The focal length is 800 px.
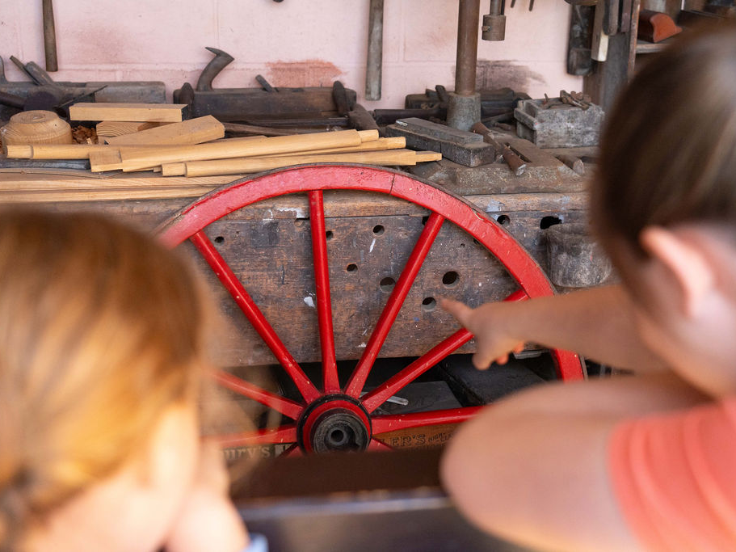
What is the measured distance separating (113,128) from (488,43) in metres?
1.67

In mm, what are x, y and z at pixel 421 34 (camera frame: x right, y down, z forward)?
(218, -989, 3287)

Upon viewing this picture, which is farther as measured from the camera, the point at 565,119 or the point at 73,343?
the point at 565,119

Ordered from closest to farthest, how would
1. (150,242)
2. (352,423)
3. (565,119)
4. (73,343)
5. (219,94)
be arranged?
(73,343) → (150,242) → (352,423) → (565,119) → (219,94)

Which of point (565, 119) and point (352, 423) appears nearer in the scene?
point (352, 423)

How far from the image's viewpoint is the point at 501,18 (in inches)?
96.7

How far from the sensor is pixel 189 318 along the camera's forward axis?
2.12ft

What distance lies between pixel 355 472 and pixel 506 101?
235 cm

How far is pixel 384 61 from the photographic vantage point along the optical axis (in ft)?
10.9

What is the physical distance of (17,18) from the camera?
308 cm

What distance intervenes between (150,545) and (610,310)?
1.97ft

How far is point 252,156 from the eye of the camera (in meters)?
2.07

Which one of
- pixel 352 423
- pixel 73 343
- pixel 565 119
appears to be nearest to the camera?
pixel 73 343

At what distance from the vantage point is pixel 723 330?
619mm

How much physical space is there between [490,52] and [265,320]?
1.90 meters

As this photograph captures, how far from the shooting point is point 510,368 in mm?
2601

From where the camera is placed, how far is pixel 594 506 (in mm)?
622

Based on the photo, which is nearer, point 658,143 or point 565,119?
point 658,143

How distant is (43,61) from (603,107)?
219 cm

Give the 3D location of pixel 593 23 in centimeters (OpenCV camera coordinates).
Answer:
(91, -103, 326)

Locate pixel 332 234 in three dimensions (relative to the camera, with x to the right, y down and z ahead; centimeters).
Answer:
(-9, -10, 197)

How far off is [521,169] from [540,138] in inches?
16.1

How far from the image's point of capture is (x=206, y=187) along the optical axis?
1966mm
